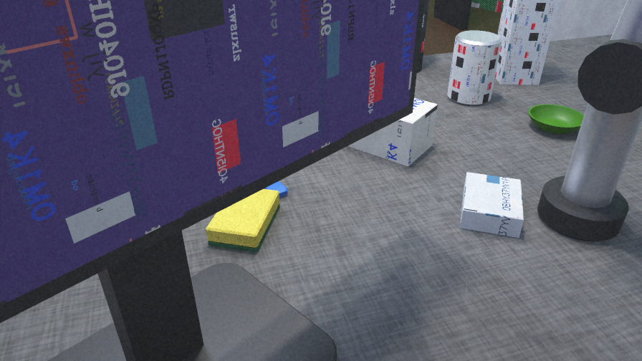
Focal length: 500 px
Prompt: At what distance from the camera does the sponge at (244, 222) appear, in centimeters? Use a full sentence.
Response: The camera is separated from the sponge at (244, 222) by 53.6 cm.

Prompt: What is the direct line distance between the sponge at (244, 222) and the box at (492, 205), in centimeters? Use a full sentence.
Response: The Euclidean distance from the sponge at (244, 222) to the box at (492, 205) measures 27.7 cm.

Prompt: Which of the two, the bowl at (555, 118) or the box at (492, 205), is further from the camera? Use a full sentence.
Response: Between the bowl at (555, 118) and the box at (492, 205), the one lying at greater depth is the bowl.

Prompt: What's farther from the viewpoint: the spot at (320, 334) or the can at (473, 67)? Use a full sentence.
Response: Seen from the camera, of the spot at (320, 334) and the can at (473, 67) the further one is the can at (473, 67).

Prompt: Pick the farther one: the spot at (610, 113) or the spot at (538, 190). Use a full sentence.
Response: Of the spot at (610, 113) and the spot at (538, 190), the one sitting further away is the spot at (538, 190).

